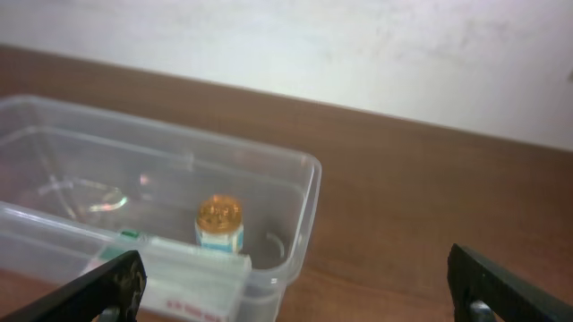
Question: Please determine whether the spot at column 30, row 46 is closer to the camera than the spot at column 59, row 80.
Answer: Nope

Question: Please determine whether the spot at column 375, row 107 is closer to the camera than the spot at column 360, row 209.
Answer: Nope

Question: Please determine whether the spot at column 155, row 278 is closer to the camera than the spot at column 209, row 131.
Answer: Yep

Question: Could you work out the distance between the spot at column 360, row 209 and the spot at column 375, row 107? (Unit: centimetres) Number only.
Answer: 30.6

